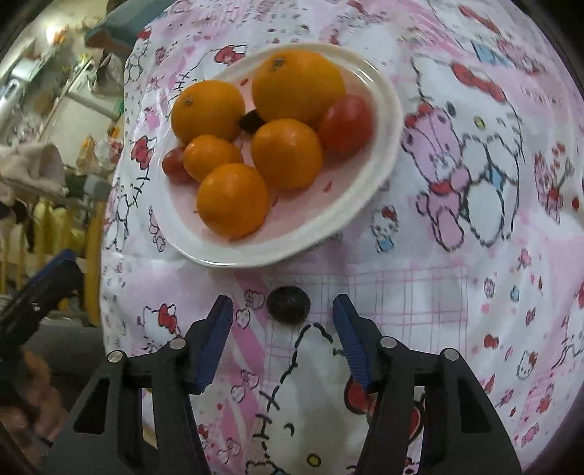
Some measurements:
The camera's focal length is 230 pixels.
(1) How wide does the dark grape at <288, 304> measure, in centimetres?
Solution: 2.5 centimetres
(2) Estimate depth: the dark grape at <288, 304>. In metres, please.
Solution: 0.122 metres
